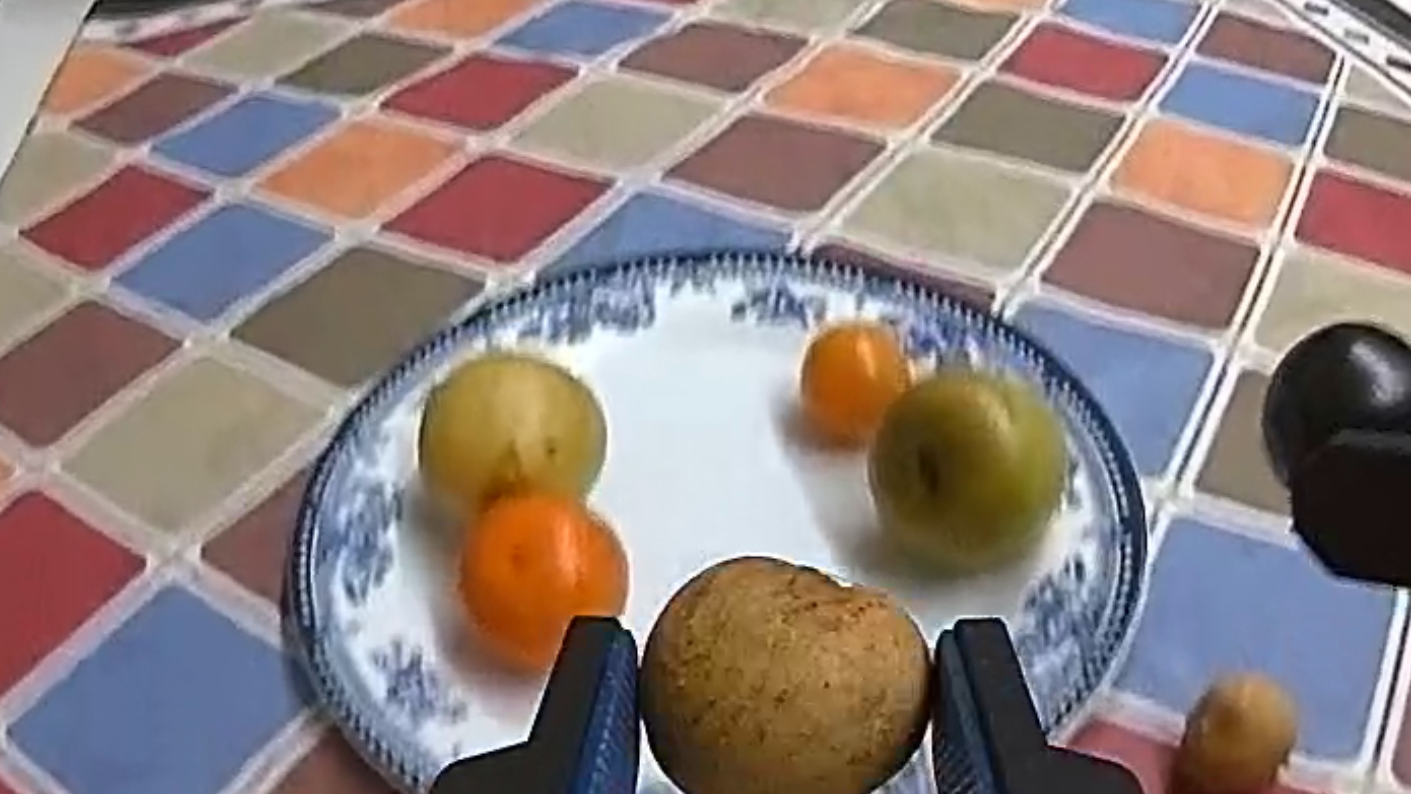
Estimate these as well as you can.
- With x counting up from the image's left edge, would assigning the yellow-green fruit located at [510, 427]'s x to the small brown fruit located at [1241, 732] by mistake give an x that is too small or too large?
- Too small
- In the camera image, which way does the gripper travel when it goes straight from the larger green fruit located at [967, 468] over to the small brown fruit located at [1241, 732]: left or right?
- Right
- Sweeping across the picture rightward, which of the yellow-green fruit located at [510, 427] or the larger green fruit located at [967, 468] gets touched first?
- The yellow-green fruit
- Moving sideways, through which edge could the blue-rimmed plate located at [374, 522] leave the frame after the shorter trip: right or left?
- Left
- To slide the blue-rimmed plate located at [374, 522] away from the centre of the photo, which side of it should I push, right or left?
- Right
